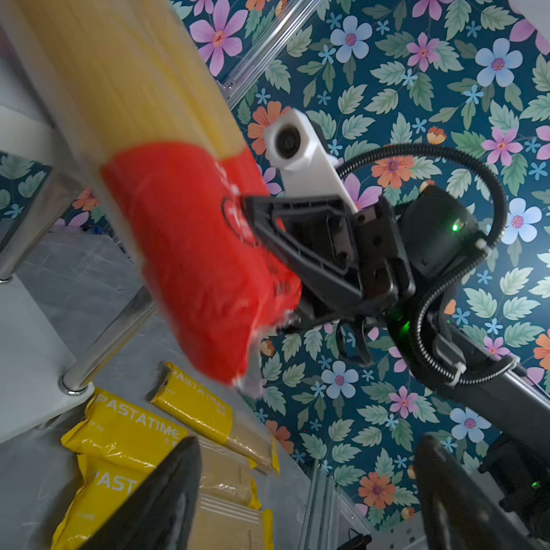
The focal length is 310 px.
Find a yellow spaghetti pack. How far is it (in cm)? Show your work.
Position in the image: (184, 398)
Edge pixels: (162, 383), (279, 464)
Apparent size = sqrt((279 - 162)**2 + (464 - 383)**2) = 142 px
True size ~ 26.7 cm
Depth = focal length * true size / apparent size = 310 * 26.7 / 142 = 58.3 cm
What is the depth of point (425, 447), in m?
0.087
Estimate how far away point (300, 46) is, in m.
0.672
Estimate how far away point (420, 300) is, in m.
0.266
